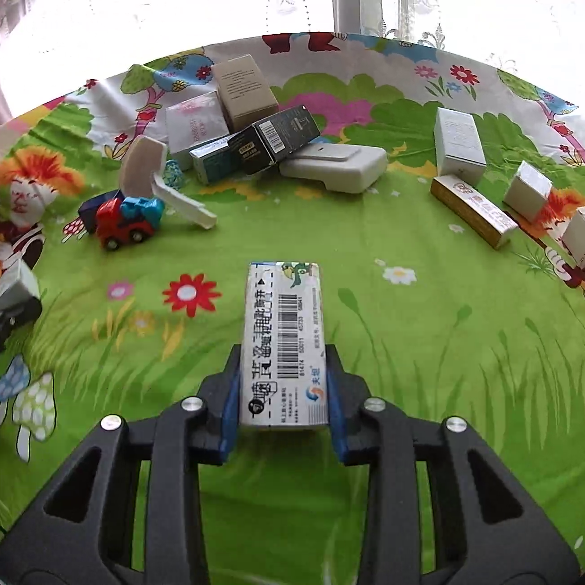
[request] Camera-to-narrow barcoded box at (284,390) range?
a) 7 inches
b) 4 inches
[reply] b
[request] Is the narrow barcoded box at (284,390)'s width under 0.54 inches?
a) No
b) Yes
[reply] a
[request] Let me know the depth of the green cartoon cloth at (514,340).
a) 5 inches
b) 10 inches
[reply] a
